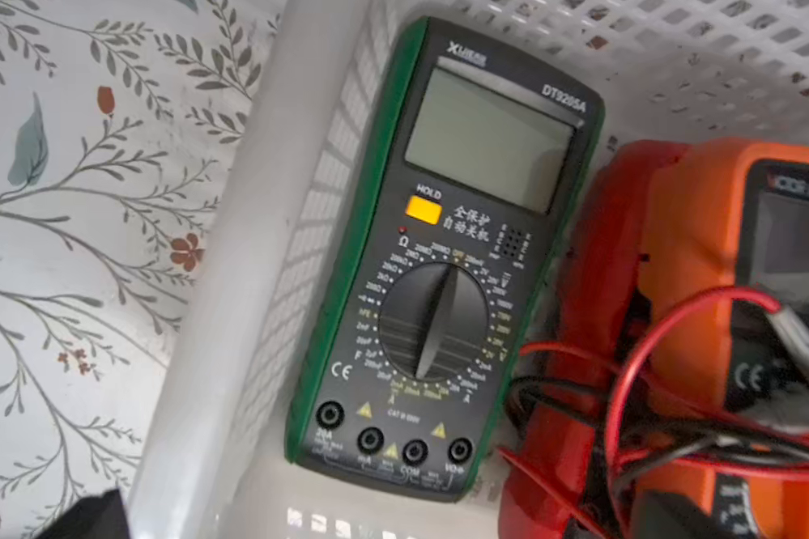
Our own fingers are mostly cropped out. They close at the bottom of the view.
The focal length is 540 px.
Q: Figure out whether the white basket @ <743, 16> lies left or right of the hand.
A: right
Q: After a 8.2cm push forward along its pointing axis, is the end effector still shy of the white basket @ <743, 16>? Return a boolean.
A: true
